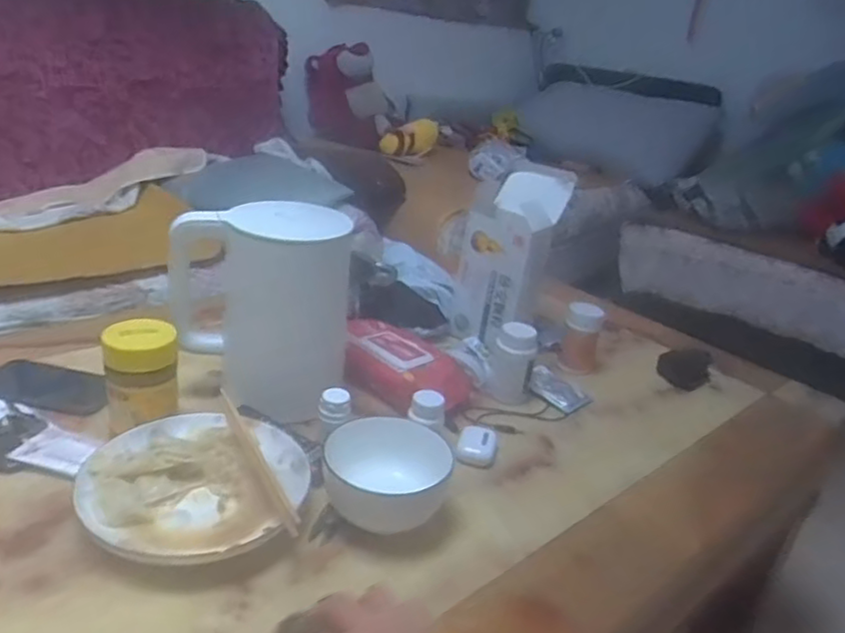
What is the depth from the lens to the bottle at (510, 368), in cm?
89.8
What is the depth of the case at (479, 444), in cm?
77.3
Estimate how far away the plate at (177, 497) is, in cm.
62.9
